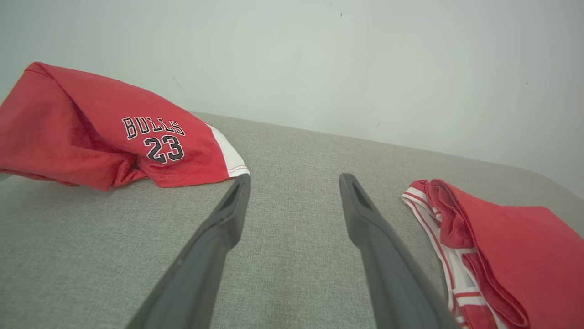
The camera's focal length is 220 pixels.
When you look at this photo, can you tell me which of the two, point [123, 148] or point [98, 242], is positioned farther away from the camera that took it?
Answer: point [123, 148]
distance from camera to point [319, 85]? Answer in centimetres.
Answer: 60 centimeters
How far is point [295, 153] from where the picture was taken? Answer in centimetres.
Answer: 36 centimeters
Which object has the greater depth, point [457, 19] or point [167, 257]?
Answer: point [457, 19]
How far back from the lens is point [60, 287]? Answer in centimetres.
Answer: 16 centimeters
